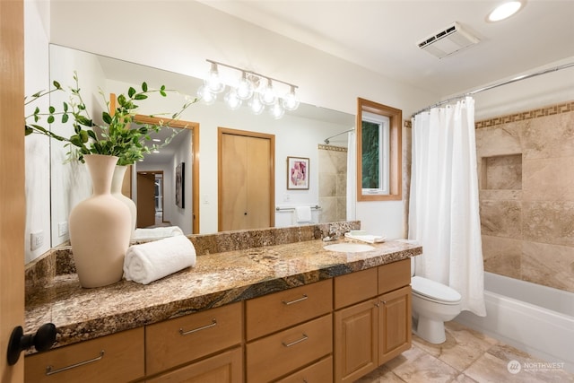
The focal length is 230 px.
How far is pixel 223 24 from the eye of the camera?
5.06ft

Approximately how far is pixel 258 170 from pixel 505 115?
2.68m

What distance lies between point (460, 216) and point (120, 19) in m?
2.85

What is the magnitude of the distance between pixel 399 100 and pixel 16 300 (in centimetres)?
294

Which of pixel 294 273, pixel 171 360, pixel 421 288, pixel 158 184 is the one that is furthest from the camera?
pixel 421 288

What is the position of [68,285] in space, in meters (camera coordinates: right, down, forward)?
(-0.91, 0.39, 0.97)

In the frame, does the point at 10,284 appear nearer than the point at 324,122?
Yes

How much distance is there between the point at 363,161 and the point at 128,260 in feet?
6.92

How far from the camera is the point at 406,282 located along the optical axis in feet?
5.32

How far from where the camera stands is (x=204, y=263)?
1.27 meters

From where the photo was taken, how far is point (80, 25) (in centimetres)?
117

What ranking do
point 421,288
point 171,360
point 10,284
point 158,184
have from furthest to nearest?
1. point 421,288
2. point 158,184
3. point 171,360
4. point 10,284

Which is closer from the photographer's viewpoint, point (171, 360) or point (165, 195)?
point (171, 360)

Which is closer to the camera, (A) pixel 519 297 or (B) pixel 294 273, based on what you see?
(B) pixel 294 273

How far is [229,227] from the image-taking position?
5.15 ft

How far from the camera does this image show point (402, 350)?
5.22ft

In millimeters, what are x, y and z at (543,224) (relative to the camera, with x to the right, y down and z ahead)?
(2400, 311, 2188)

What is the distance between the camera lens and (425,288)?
1.96m

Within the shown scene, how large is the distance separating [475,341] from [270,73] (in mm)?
2745

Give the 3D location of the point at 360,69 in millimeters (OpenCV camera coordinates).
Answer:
(699, -1152, 2205)

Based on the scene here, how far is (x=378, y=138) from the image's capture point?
2.56 meters

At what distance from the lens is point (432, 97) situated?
9.26 feet

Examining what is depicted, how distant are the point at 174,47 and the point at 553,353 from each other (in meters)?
3.29
